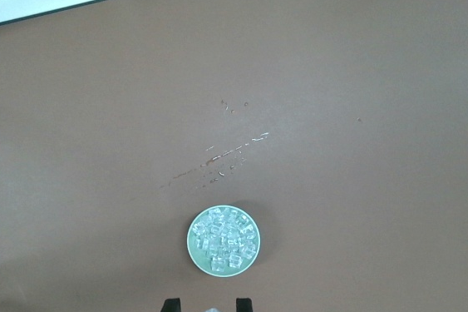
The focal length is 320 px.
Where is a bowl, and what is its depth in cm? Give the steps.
Position in the image: (224, 239)
Edges: (187, 241), (259, 241)
Size in pixels = 259 - 187 = 72 px
Physical size: about 13.5 cm
Distance from the camera = focal length * physical size / size in pixels = 320 * 13.5 / 72 = 60.0 cm
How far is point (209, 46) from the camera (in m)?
0.608
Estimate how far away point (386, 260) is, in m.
0.651
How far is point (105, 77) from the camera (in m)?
0.613
